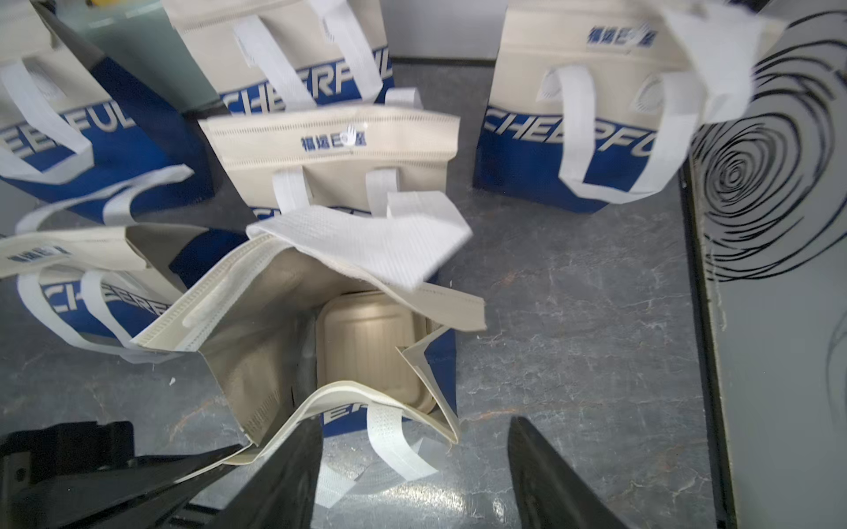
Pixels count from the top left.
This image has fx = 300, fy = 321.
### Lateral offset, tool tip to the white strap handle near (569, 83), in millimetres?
It's 125mm to the right.

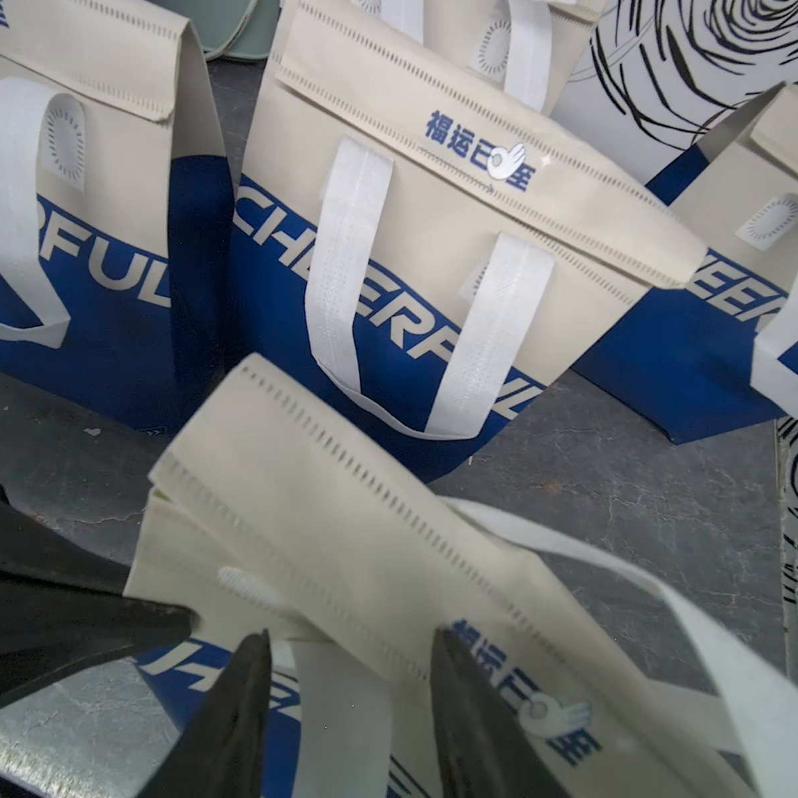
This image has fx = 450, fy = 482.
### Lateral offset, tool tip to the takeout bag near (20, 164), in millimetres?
It's 126mm to the left.

